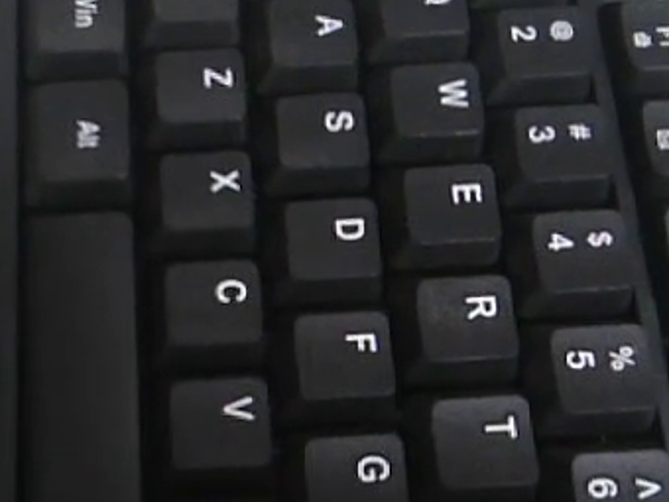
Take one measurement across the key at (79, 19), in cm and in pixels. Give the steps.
Physical size ≈ 1.7 cm
Endpoints: (22, 22), (124, 17)
Apparent size = √((124 − 22)² + (22 − 17)²) = 102 px
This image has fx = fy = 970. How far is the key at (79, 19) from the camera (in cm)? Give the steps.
Distance from the camera = focal length × physical size ÷ apparent size = 970 × 1.7 ÷ 102 = 16.2 cm
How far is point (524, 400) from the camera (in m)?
0.142
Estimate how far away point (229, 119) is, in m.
0.156
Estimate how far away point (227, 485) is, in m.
0.140
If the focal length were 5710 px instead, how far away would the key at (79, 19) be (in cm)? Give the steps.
Distance from the camera = focal length × physical size ÷ apparent size = 5710 × 1.7 ÷ 102 = 95.2 cm
